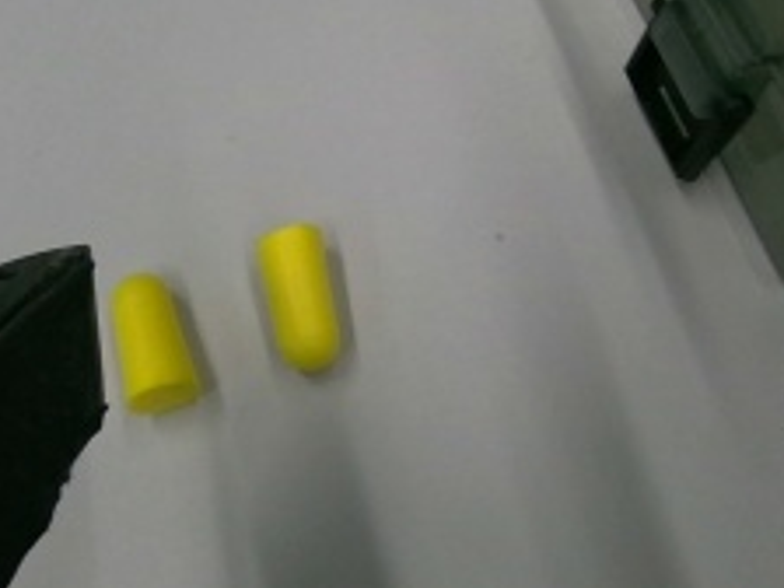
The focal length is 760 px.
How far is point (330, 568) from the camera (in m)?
0.124
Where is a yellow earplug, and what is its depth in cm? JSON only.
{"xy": [288, 253], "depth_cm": 13.5}
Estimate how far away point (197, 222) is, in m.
0.151
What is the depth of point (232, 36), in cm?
17.0
